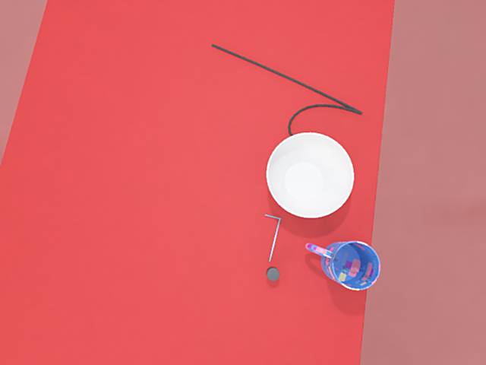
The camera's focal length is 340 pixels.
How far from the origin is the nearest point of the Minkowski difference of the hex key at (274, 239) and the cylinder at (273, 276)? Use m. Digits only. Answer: 0.009
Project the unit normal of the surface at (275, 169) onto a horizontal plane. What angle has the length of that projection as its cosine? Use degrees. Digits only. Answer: 31
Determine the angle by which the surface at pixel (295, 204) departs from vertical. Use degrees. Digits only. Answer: 39
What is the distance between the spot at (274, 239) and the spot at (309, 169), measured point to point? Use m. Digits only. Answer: 0.154
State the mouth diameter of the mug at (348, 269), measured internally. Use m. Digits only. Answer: 0.073
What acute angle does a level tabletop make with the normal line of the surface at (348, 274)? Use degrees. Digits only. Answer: 89
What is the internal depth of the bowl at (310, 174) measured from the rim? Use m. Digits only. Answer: 0.070
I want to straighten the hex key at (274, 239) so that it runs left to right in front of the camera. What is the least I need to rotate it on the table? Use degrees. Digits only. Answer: 75
